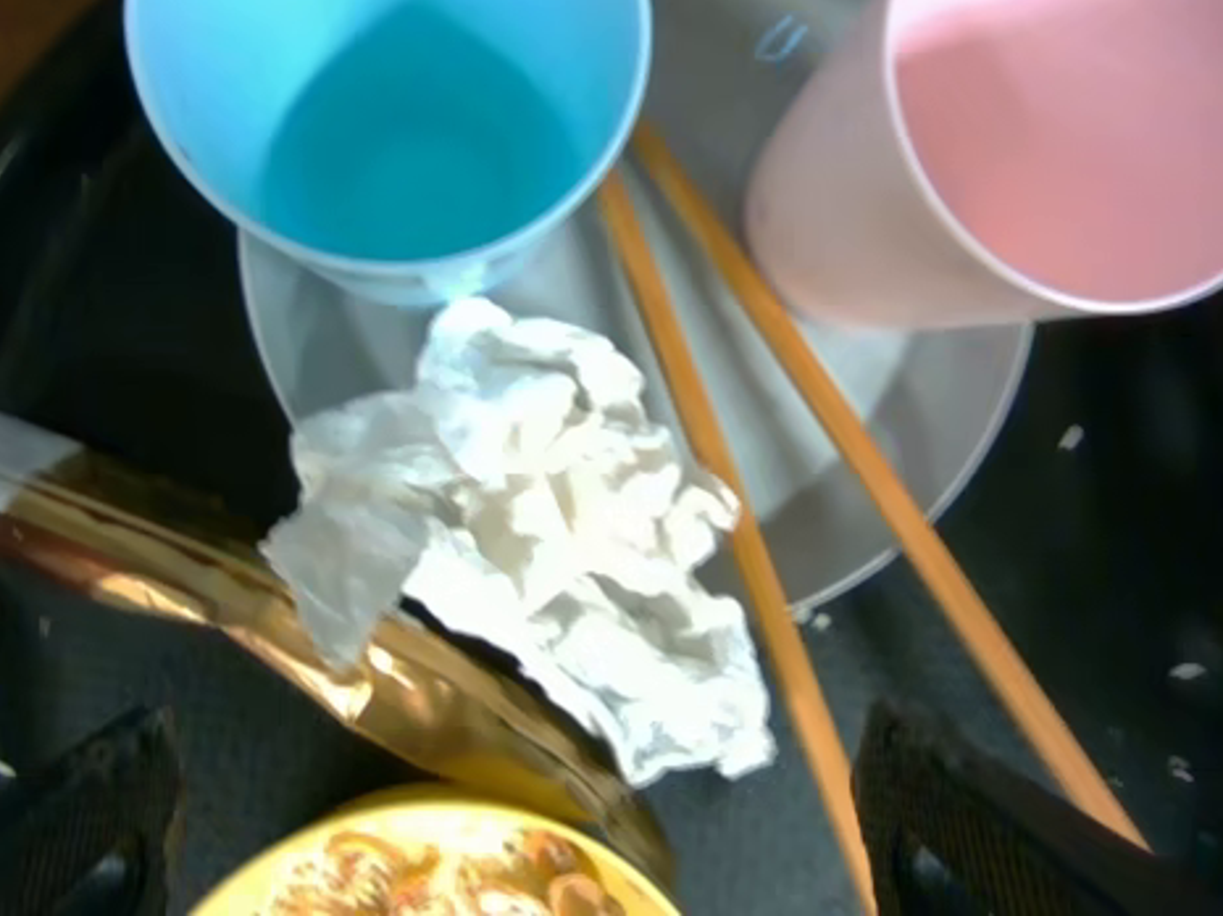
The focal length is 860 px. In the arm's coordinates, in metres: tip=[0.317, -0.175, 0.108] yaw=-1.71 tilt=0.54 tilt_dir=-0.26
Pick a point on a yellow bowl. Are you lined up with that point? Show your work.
Yellow bowl: at (408, 846)
Going straight down, the gripper lands at: (492, 642)
Error right in the image ≈ -0.017 m
Error up in the image ≈ -0.051 m
Image right, in the arm's axes = (cos(yaw), sin(yaw)) = (cos(-1.71), sin(-1.71)) = (-0.139, -0.990)
Image up, in the arm's axes = (-sin(yaw), cos(yaw)) = (0.990, -0.139)
Move = error right · image right + error up · image up = -0.017 · (-0.139, -0.990) + (-0.051) · (0.990, -0.139) = (-0.048, 0.024) m
Target = tip + move = (0.317, -0.175) + (-0.048, 0.024) = (0.269, -0.151) m
Distance to move = √((-0.048)² + 0.024²) = 0.054 m
Lined up (within 0.02 m)? 0.054 ≥ 0.02, so no
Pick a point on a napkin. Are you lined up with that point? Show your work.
Napkin: at (508, 504)
Going straight down, the gripper lands at: (492, 642)
Error right in the image ≈ 0.002 m
Error up in the image ≈ 0.028 m
Image right, in the arm's axes = (cos(yaw), sin(yaw)) = (cos(-1.71), sin(-1.71)) = (-0.139, -0.990)
Image up, in the arm's axes = (-sin(yaw), cos(yaw)) = (0.990, -0.139)
Move = error right · image right + error up · image up = 0.002 · (-0.139, -0.990) + 0.028 · (0.990, -0.139) = (0.027, -0.006) m
Target = tip + move = (0.317, -0.175) + (0.027, -0.006) = (0.344, -0.181) m
Distance to move = √(0.027² + (-0.006)²) = 0.028 m
Lined up (within 0.02 m)? 0.028 ≥ 0.02, so no
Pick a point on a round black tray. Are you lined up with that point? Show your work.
Round black tray: at (1145, 546)
Going straight down, the gripper lands at: (492, 642)
Error right in the image ≈ 0.174 m
Error up in the image ≈ 0.018 m
Image right, in the arm's axes = (cos(yaw), sin(yaw)) = (cos(-1.71), sin(-1.71)) = (-0.139, -0.990)
Image up, in the arm's axes = (-sin(yaw), cos(yaw)) = (0.990, -0.139)
Move = error right · image right + error up · image up = 0.174 · (-0.139, -0.990) + 0.018 · (0.990, -0.139) = (-0.006, -0.175) m
Target = tip + move = (0.317, -0.175) + (-0.006, -0.175) = (0.311, -0.350) m
Distance to move = √((-0.006)² + (-0.175)²) = 0.175 m
Lined up (within 0.02 m)? 0.175 ≥ 0.02, so no
